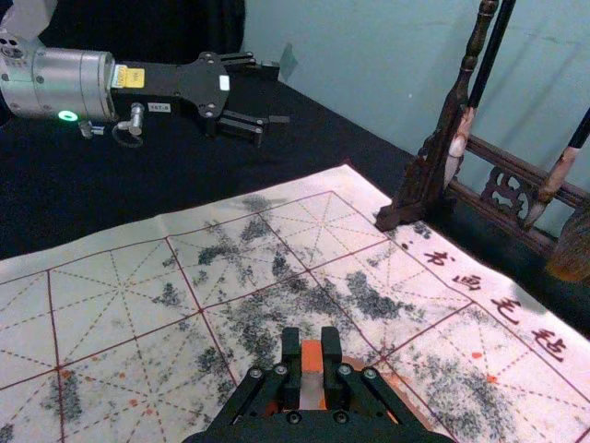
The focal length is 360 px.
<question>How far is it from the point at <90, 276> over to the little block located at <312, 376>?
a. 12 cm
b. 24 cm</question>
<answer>b</answer>
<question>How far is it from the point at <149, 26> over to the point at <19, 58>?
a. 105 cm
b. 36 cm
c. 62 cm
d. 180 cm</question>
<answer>c</answer>
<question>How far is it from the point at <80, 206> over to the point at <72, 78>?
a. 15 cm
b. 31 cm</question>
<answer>a</answer>
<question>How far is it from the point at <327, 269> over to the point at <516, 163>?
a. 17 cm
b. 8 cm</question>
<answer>a</answer>
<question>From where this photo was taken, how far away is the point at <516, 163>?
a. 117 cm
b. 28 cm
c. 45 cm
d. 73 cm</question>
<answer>b</answer>
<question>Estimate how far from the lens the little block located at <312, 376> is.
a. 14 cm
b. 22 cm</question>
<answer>a</answer>
